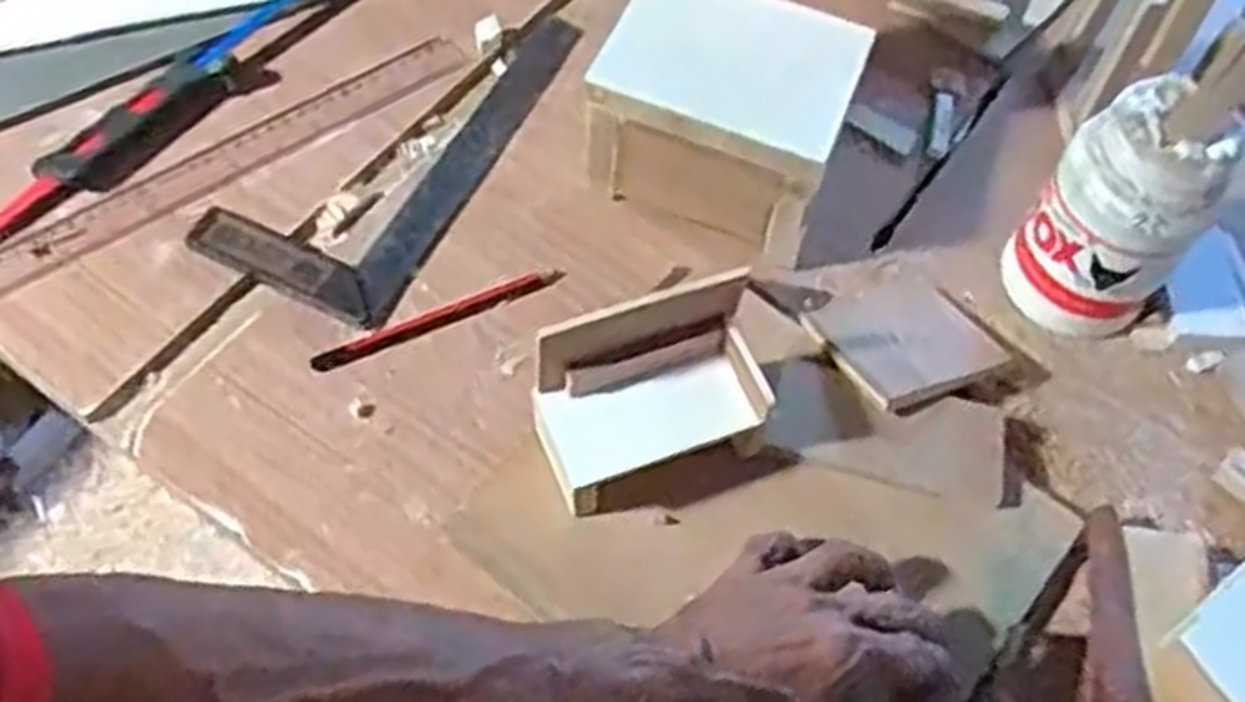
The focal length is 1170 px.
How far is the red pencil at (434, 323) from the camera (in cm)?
61.9
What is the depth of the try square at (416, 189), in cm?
68.1
